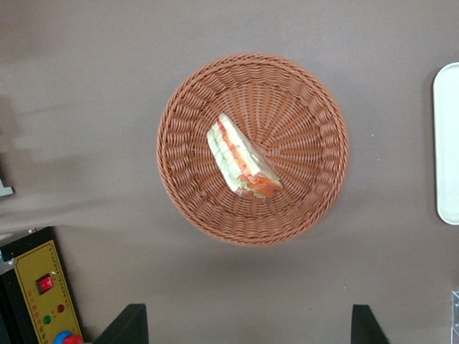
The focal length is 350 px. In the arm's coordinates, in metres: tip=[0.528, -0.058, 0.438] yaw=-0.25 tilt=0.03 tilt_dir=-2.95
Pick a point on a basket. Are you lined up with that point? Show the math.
Basket: pixel (186, 176)
Going straight down, the gripper lands at: (274, 191)
Gap right in the image: about -0.146 m
Gap up in the image: about 0.016 m
Image right, in the arm's axes = (cos(yaw), sin(yaw)) = (cos(-0.25), sin(-0.25)) = (0.969, -0.247)
Image up, in the arm's axes = (-sin(yaw), cos(yaw)) = (0.247, 0.969)
Move = gap right * image right + gap up * image up = -0.146 * (0.969, -0.247) + 0.016 * (0.247, 0.969) = (-0.138, 0.052) m
Target = tip + move = (0.528, -0.058) + (-0.138, 0.052) = (0.390, -0.006) m
Distance to move = sqrt((-0.138)^2 + 0.052^2) = 0.147 m
Lined up (within 0.02 m)? 0.147 >= 0.02, so no
